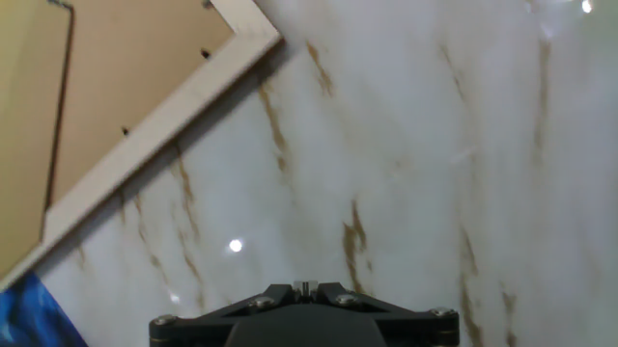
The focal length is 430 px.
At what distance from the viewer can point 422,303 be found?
0.856 feet

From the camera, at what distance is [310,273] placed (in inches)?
10.90

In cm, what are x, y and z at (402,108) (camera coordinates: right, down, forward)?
(5.3, -3.6, 25.5)

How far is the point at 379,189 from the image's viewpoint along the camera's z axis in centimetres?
26.2

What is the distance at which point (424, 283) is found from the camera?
0.259 metres

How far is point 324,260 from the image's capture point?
0.274m

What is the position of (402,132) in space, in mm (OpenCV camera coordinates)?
(53, -22, 256)

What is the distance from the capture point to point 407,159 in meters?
0.256

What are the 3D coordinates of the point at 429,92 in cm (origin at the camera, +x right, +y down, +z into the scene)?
(6.7, -4.5, 25.1)

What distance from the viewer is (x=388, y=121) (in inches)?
10.14

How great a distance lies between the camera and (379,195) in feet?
0.859

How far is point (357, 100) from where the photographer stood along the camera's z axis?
0.261 m
